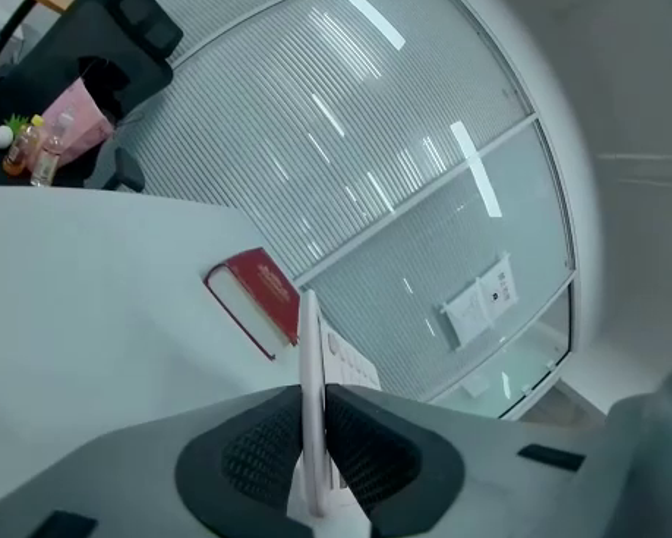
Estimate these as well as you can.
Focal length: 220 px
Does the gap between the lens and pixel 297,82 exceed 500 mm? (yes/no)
Yes
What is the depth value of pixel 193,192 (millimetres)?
802 mm
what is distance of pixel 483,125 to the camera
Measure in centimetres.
94.5 cm
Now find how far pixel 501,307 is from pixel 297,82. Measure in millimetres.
1587 mm
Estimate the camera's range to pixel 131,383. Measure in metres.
0.119 m
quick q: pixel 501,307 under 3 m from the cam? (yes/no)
Yes
